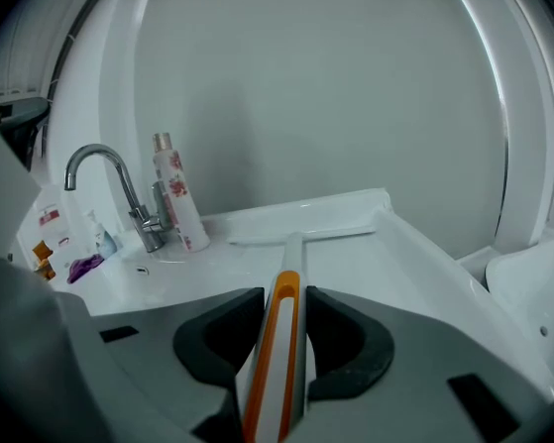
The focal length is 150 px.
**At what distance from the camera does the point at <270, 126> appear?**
0.420 m.

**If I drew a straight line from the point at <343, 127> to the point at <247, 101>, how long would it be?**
0.316 m.

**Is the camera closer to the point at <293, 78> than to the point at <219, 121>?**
Yes.

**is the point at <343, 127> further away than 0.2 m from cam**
Yes.

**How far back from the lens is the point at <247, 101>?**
0.394 m.

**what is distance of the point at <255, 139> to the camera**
0.446 m.

